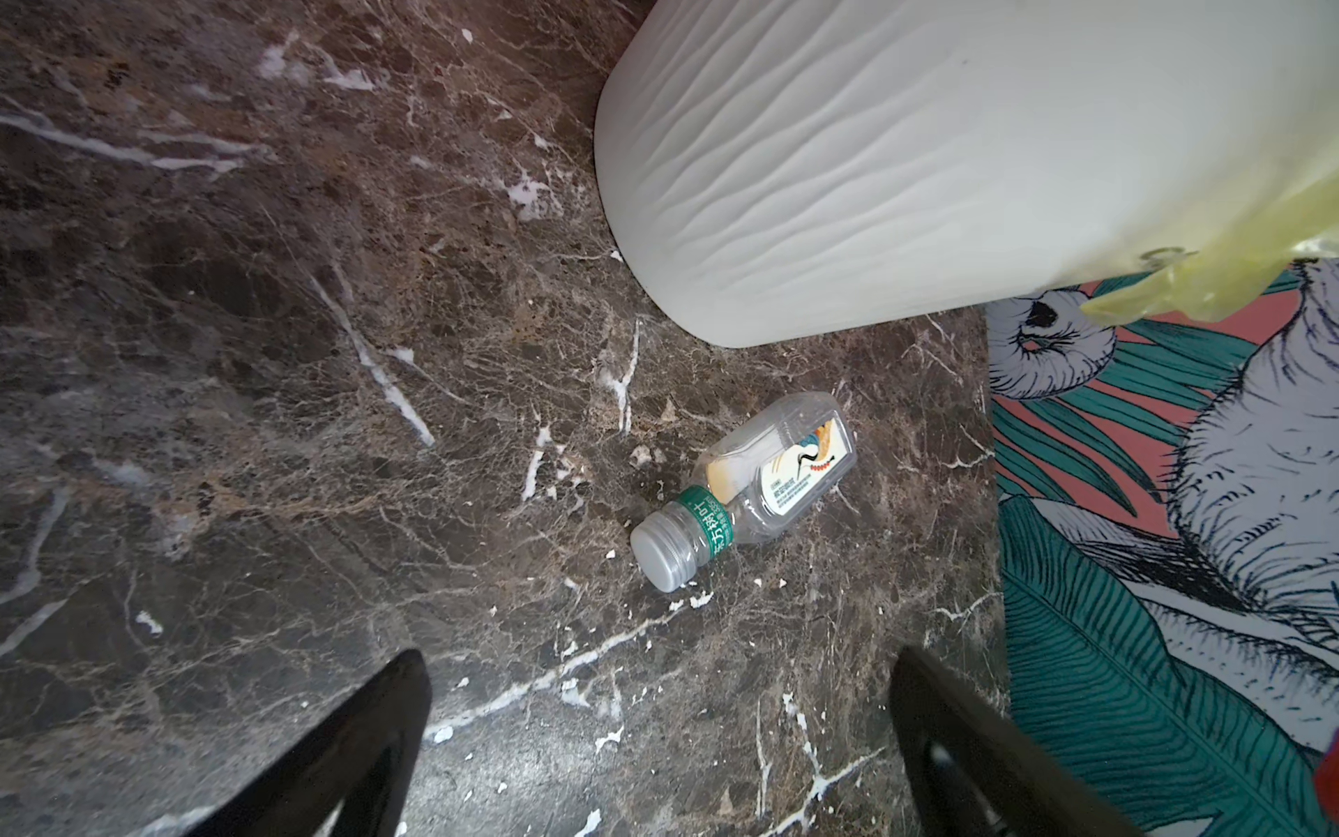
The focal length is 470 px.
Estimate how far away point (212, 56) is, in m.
0.193
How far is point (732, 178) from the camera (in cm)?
22.0
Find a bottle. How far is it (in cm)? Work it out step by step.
Pixel: (774, 466)
Edge pixels: (711, 445), (774, 537)
Size in pixels = sqrt((774 - 711)^2 + (537 - 445)^2) = 112 px
Real size ≈ 6.6 cm
Depth = focal length * real size / size in pixels = 470 * 6.6 / 112 = 27.7 cm
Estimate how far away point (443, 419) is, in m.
0.232
